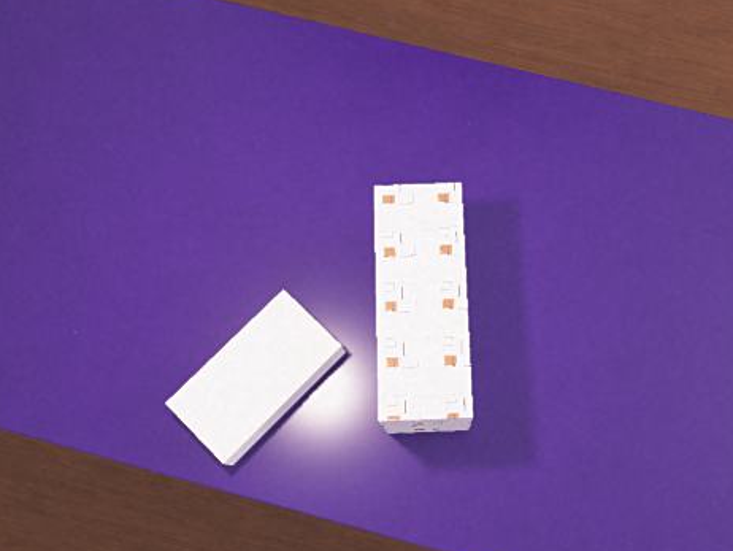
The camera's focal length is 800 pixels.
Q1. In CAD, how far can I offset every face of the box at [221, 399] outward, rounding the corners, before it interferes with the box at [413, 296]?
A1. Around 5 centimeters.

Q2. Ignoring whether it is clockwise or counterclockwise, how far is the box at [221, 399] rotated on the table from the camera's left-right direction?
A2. Around 45°.

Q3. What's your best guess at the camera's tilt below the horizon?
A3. Around 73°.

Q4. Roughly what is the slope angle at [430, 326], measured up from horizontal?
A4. Around 0°.

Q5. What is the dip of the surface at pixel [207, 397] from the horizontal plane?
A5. Around 0°.

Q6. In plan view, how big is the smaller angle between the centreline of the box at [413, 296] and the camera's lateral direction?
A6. Around 89°.

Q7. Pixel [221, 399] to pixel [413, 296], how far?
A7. Around 25 centimeters.

